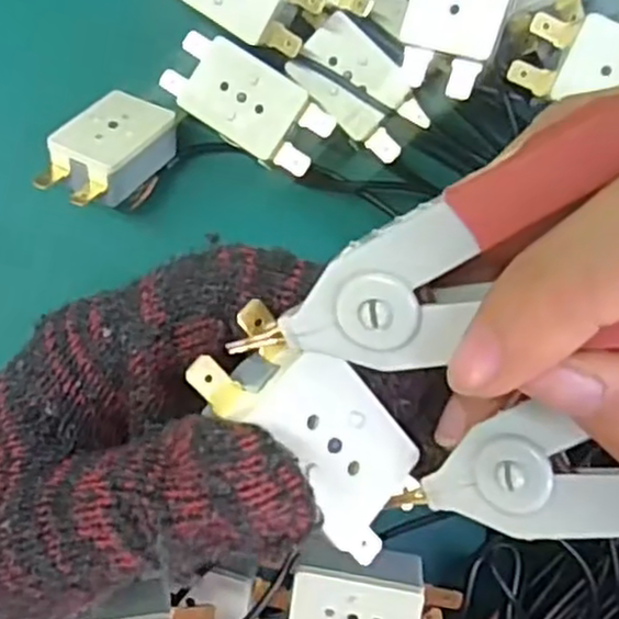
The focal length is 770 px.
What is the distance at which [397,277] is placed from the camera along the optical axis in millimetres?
133

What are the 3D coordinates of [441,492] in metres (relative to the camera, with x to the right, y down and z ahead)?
(0.026, 0.037, 0.161)

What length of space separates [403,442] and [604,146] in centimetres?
7.5

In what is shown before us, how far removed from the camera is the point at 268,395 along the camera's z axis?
0.490 feet

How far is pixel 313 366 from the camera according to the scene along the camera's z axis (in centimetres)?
15.3

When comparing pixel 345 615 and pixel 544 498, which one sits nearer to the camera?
pixel 544 498

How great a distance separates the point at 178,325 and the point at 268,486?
1.81 inches

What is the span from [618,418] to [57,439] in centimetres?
11.2

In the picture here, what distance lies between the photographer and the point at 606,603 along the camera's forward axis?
0.829 feet

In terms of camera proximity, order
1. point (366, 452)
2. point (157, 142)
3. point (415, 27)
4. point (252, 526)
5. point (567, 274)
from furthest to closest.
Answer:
1. point (157, 142)
2. point (415, 27)
3. point (366, 452)
4. point (252, 526)
5. point (567, 274)

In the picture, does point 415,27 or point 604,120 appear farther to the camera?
point 415,27

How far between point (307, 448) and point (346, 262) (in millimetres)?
40

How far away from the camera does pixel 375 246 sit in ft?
0.434

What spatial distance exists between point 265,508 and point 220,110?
158 millimetres

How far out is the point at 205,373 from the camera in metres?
0.149

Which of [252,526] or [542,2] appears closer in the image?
[252,526]

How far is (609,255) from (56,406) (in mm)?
116

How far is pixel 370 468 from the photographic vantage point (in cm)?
16.1

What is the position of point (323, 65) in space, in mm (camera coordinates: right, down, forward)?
(4, -83, 262)

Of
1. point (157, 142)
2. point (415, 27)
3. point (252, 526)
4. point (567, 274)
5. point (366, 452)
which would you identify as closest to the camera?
point (567, 274)

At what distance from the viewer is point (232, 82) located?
253 mm

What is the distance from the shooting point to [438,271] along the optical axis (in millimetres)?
130

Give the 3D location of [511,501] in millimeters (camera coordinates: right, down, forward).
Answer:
(38, 36, 152)
